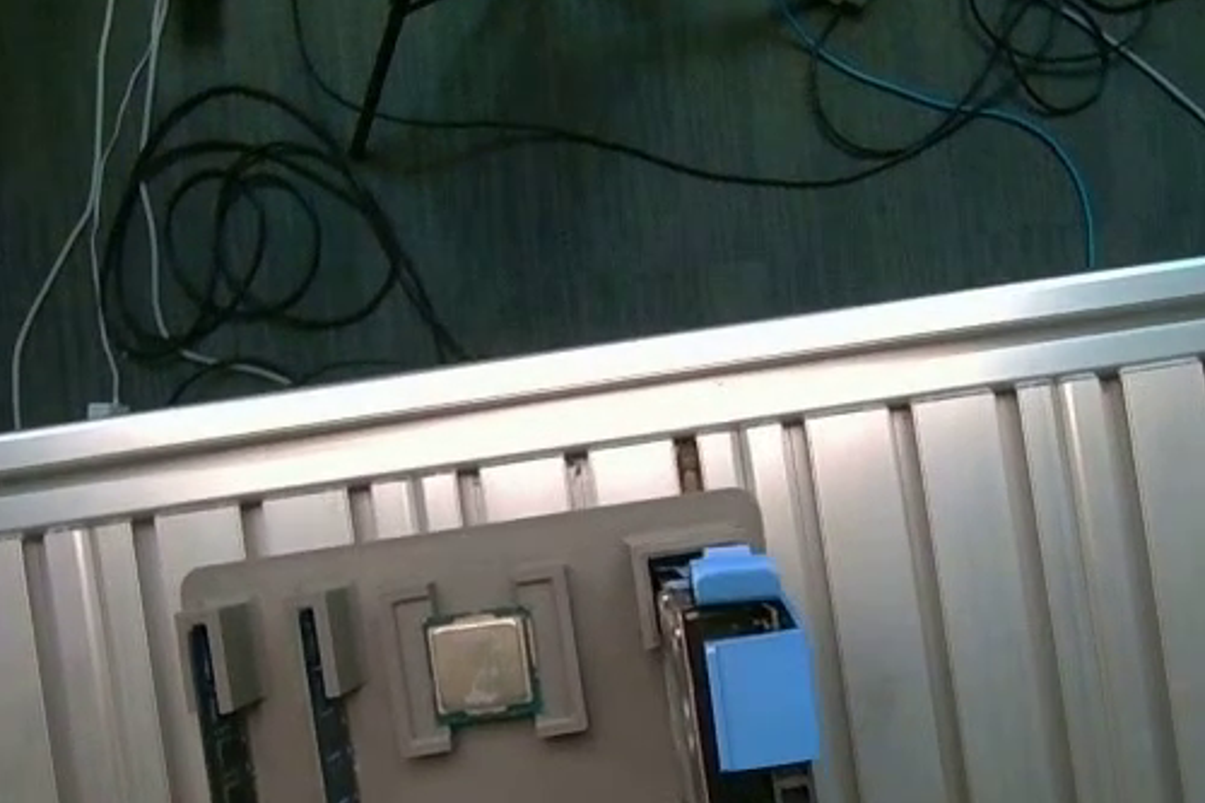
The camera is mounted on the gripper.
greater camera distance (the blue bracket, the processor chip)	the processor chip
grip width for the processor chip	1.4 inches
